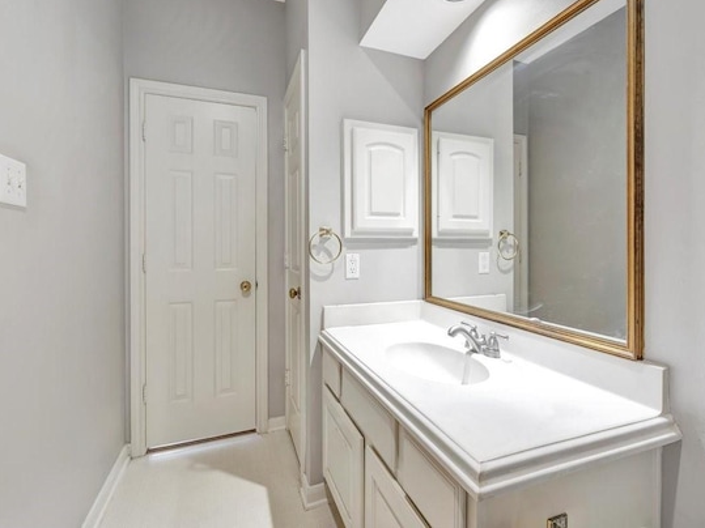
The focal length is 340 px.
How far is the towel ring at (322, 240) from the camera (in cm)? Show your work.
Opposite edges: (325, 227), (325, 264)
True span ≈ 17.4 cm
Span in the image = 264 − 227 = 37 px
Distance from the camera = focal length × true span ÷ span in the image = 340 × 17.4 ÷ 37 = 159.9 cm
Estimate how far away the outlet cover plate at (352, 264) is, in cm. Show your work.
Opposite edges: (352, 252), (352, 279)
True span ≈ 12.6 cm
Span in the image = 279 − 252 = 27 px
Distance from the camera = focal length × true span ÷ span in the image = 340 × 12.6 ÷ 27 = 158.7 cm
